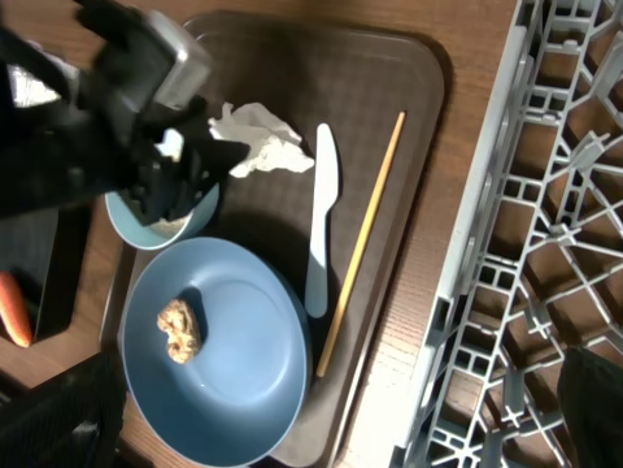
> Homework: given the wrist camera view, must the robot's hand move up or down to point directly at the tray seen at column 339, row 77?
up
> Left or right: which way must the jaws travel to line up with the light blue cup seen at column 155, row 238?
left
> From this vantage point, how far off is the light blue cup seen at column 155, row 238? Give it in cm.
41.5
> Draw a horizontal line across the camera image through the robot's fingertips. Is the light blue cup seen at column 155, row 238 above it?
yes
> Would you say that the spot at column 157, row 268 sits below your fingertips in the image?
no
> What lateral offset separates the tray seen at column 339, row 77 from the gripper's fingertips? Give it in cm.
left by 0.8
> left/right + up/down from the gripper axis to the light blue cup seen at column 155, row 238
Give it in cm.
left by 19.0 / down by 10.7
